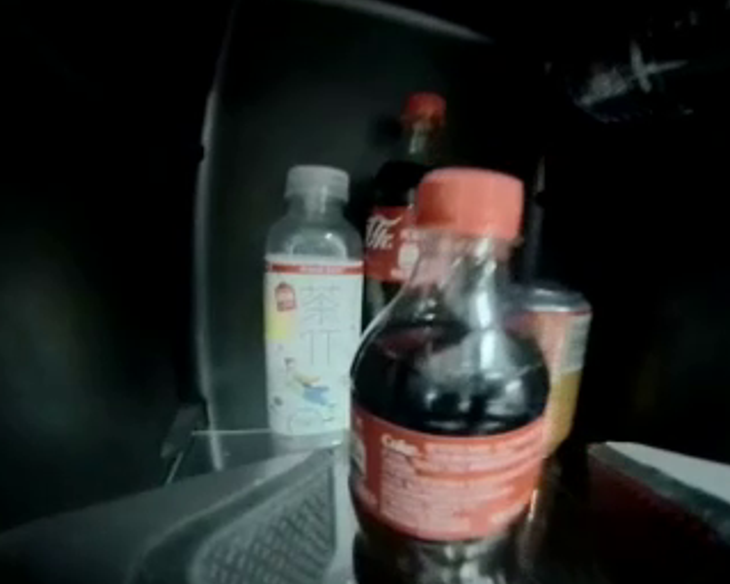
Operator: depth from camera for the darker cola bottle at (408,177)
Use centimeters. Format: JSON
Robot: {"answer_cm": 22.4}
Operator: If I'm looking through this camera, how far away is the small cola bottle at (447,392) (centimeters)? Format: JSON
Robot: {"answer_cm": 6.7}
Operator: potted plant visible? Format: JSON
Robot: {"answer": false}
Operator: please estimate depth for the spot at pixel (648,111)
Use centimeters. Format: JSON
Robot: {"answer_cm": 14.7}
